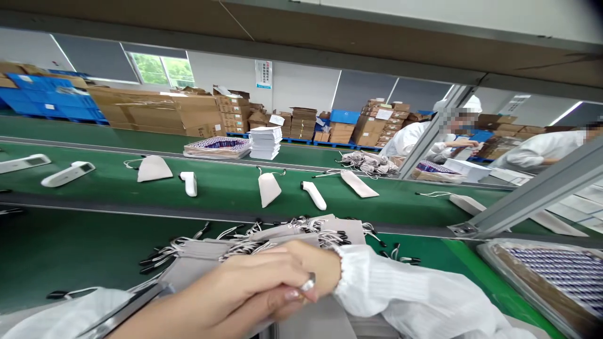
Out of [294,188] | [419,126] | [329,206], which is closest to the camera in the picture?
[329,206]

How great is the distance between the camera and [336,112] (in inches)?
111.32

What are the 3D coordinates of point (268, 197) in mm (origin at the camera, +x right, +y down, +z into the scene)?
(-103, 100, 408)

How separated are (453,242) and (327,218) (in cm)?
32.5

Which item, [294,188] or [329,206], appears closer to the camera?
[329,206]

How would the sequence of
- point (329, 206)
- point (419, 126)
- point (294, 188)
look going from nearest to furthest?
1. point (329, 206)
2. point (294, 188)
3. point (419, 126)

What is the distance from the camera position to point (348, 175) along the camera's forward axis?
585mm

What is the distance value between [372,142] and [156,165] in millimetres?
3486

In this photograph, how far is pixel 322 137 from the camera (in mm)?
3356

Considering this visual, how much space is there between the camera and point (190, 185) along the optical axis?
0.426m

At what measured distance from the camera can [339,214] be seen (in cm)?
41.4

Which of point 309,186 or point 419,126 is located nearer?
point 309,186

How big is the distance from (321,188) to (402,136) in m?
0.868

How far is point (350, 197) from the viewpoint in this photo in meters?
0.491

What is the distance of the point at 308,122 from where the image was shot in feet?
9.836

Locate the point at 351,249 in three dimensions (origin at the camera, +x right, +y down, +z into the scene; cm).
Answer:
(6.0, 13.6, 19.1)

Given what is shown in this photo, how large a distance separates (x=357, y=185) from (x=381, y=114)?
2.975 m

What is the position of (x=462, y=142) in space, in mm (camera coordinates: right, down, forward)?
(887, -213, 824)

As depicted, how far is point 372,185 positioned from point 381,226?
271mm

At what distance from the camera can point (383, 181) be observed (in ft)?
2.190

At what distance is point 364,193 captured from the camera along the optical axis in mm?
507

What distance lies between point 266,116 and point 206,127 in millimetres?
2252
